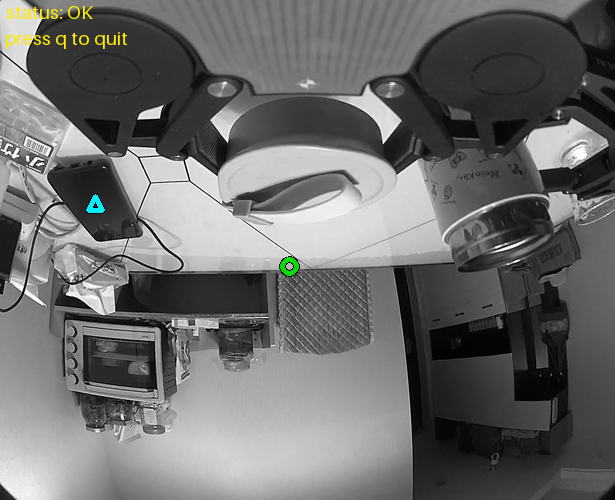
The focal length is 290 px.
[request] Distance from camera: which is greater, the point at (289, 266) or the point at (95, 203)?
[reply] point at (289, 266)
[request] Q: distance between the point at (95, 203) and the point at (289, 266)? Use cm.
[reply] 39.1
